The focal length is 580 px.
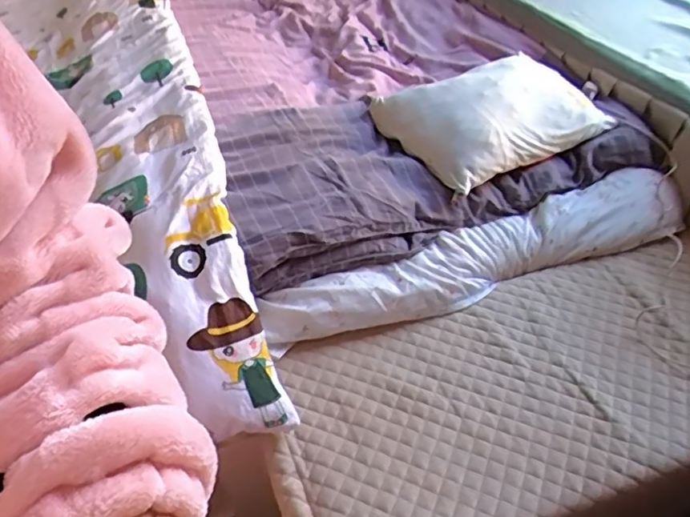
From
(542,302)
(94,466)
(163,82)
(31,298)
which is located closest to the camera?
(94,466)

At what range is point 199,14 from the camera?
1558 millimetres

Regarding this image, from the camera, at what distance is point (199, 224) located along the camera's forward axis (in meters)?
0.851

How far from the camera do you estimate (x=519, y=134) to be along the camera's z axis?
1025 mm

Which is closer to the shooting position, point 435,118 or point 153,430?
point 153,430

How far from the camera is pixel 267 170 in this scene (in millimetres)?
1003

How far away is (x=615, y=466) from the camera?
0.733 meters

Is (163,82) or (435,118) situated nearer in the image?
(435,118)

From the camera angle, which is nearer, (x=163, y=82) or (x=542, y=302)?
(x=542, y=302)

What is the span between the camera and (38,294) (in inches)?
9.44

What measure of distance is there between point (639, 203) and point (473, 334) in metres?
0.399

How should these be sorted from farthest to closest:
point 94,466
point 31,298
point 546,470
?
point 546,470 > point 31,298 > point 94,466

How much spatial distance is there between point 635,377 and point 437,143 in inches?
19.01

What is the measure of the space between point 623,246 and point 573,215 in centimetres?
9.9

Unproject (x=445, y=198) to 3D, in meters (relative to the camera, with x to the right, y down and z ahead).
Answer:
(0.171, -0.102, 0.987)

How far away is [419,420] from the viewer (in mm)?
796

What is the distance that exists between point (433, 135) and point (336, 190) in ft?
0.682

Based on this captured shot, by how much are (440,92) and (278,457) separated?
72.7 centimetres

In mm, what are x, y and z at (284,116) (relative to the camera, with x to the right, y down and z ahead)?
(-116, -275, 1118)

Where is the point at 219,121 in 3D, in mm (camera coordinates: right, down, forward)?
(-246, -268, 1130)

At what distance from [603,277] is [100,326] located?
2.944ft

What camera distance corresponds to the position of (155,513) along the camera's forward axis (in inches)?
8.59

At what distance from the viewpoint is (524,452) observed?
757mm
